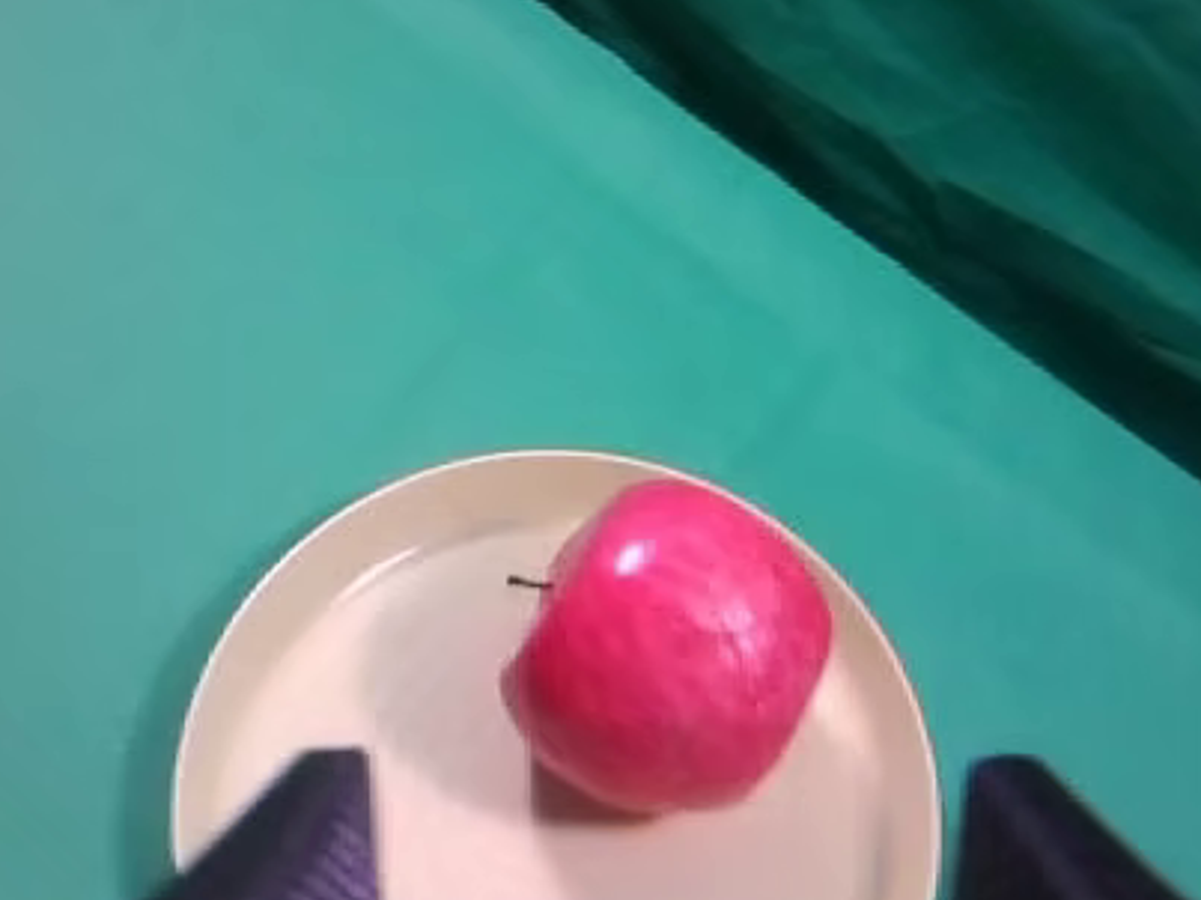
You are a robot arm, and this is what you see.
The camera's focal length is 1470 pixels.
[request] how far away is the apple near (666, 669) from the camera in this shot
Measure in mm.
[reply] 314
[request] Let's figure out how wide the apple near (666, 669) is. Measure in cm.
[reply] 7.5
